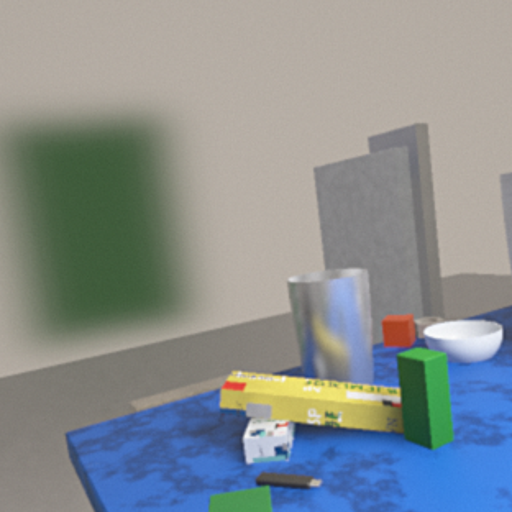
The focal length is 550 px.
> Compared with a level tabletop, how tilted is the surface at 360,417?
~90 deg
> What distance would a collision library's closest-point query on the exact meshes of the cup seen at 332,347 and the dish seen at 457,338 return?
~3 in
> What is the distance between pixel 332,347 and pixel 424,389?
~6 in
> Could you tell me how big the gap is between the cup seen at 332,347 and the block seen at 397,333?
~5 in
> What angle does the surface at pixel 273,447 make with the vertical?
~0 deg
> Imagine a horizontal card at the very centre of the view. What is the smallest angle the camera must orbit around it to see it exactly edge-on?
~4 deg
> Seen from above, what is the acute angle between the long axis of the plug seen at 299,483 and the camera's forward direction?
~63 deg
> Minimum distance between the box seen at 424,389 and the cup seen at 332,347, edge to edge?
~4 in
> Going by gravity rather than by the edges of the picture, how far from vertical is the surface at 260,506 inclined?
~90 deg
